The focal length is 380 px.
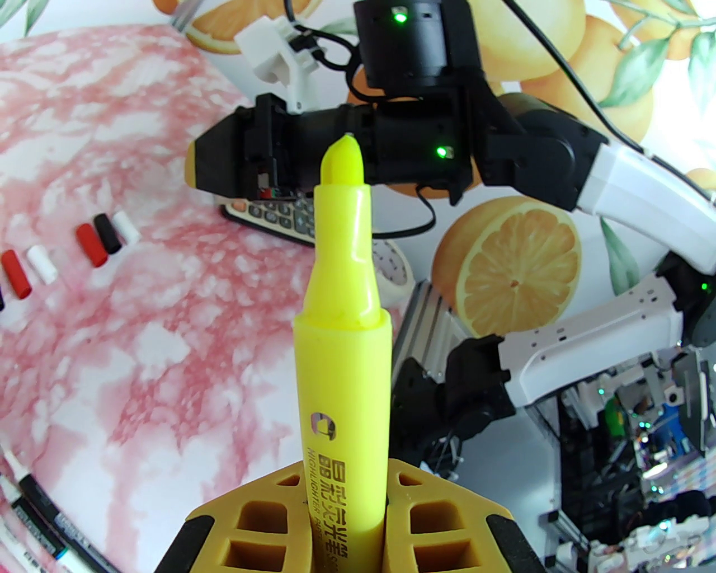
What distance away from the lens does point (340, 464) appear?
54 millimetres

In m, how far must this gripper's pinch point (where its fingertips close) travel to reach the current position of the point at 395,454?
0.343

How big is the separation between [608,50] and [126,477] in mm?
774

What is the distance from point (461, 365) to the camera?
1.194ft

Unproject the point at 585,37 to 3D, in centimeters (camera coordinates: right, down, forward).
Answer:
(36.9, -38.7, 38.0)

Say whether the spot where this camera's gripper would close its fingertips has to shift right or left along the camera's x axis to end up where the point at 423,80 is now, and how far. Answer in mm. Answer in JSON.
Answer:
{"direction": "right", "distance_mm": 47}

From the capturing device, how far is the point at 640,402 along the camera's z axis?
2.380 m

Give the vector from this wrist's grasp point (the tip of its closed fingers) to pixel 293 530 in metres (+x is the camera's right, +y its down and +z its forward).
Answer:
(-0.005, -0.002, -0.035)

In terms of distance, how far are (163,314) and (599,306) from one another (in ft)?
1.288

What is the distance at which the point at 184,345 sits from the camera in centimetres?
29.0

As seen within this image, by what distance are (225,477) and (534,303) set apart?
59.2 cm

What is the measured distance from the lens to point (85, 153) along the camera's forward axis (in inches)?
11.59

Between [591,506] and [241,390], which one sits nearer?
[241,390]

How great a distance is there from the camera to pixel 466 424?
34.5cm

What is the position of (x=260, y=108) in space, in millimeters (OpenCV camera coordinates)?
(-51, -107, 202)

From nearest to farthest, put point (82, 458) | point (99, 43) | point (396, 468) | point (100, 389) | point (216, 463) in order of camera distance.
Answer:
point (396, 468) < point (82, 458) < point (100, 389) < point (216, 463) < point (99, 43)

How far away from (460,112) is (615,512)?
9.556ft

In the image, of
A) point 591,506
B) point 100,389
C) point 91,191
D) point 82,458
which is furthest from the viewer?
point 591,506

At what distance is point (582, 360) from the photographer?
0.290m

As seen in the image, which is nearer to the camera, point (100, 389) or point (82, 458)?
point (82, 458)

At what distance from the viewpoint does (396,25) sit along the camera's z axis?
165 mm

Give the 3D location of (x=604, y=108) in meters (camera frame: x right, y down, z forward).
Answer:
(0.406, -0.283, 0.430)

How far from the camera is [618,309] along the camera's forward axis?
277 mm

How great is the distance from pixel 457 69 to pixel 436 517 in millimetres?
211

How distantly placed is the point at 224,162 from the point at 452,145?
0.145 m

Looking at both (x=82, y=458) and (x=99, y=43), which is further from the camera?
(x=99, y=43)

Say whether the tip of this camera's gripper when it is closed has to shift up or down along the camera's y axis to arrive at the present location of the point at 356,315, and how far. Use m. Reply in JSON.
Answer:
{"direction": "up", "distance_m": 0.042}
